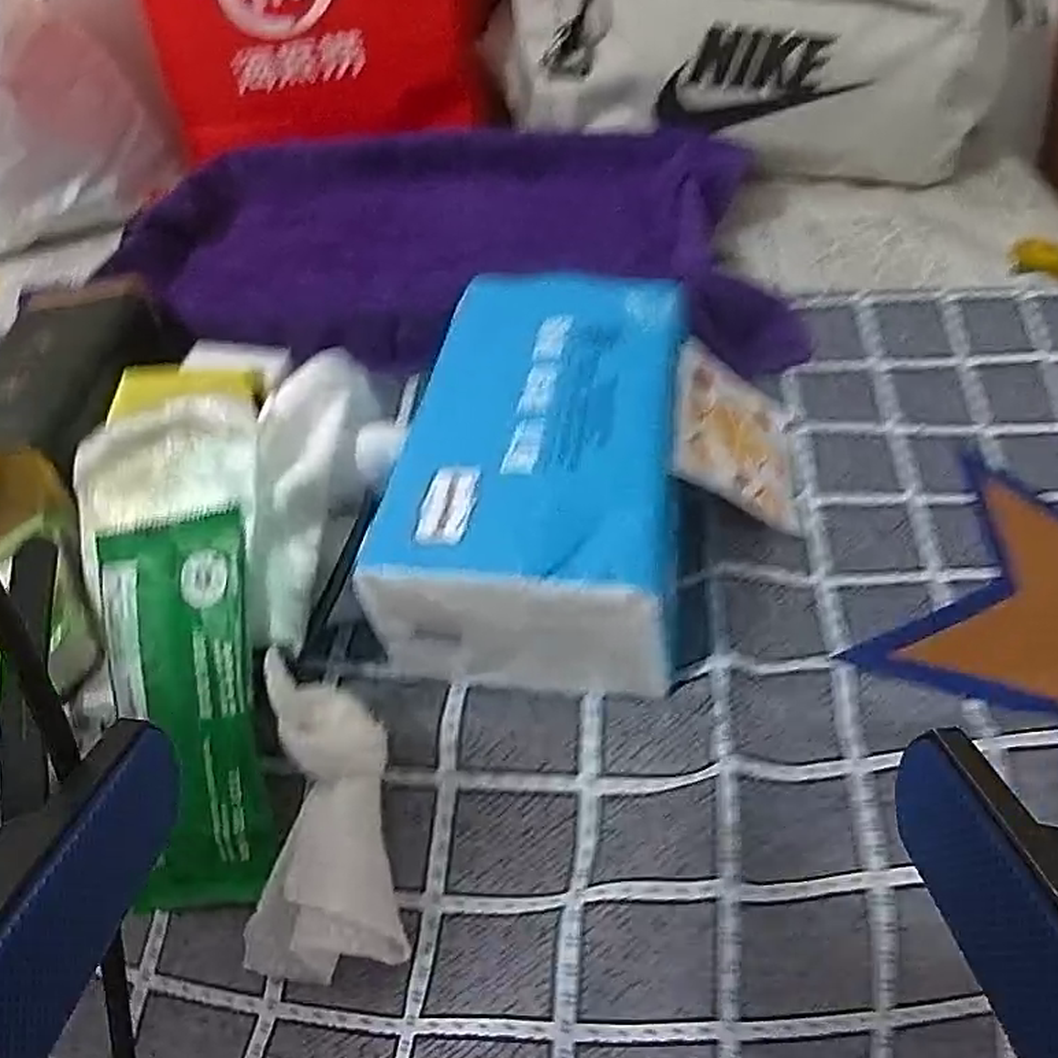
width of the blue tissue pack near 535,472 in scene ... 8.8 cm
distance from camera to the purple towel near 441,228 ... 48.1 cm
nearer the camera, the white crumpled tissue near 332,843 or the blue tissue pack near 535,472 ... The white crumpled tissue
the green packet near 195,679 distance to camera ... 24.4 cm
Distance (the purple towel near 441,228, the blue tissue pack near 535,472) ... 28.0 cm
